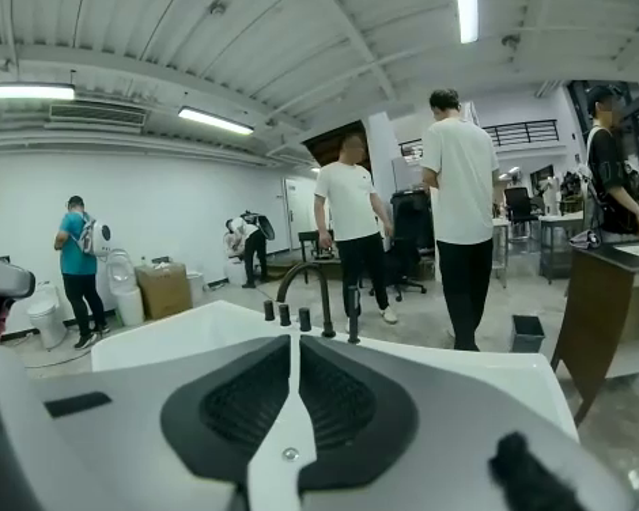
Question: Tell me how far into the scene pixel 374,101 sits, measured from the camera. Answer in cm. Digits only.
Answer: 262.5

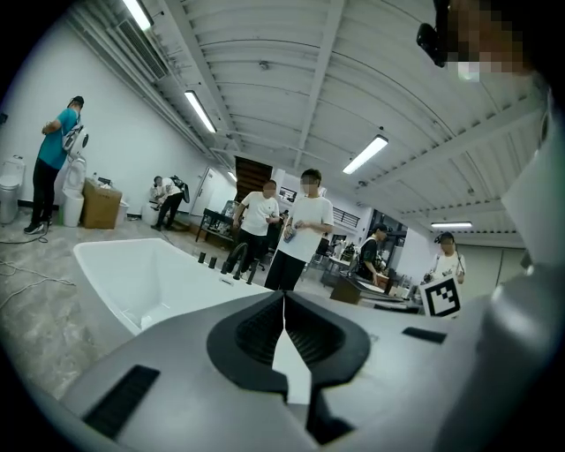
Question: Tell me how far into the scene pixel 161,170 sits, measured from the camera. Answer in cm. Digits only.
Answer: 273.9

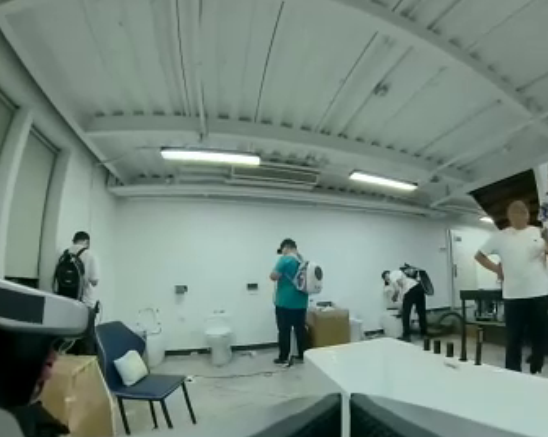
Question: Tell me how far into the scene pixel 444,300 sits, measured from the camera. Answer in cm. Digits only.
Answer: 460.3

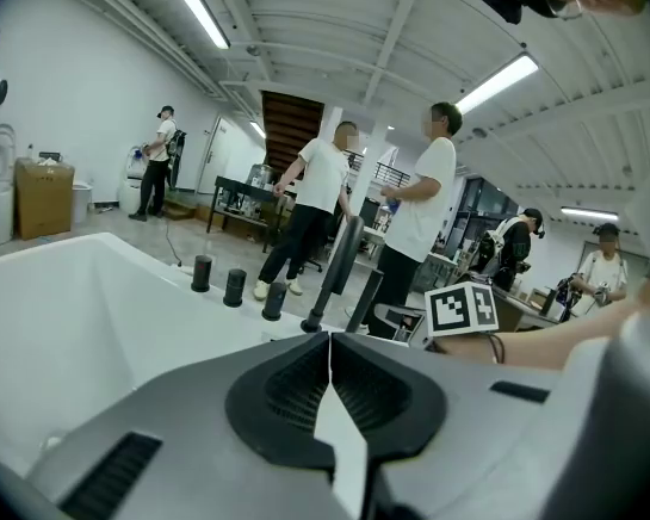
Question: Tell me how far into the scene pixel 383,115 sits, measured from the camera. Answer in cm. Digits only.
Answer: 237.4

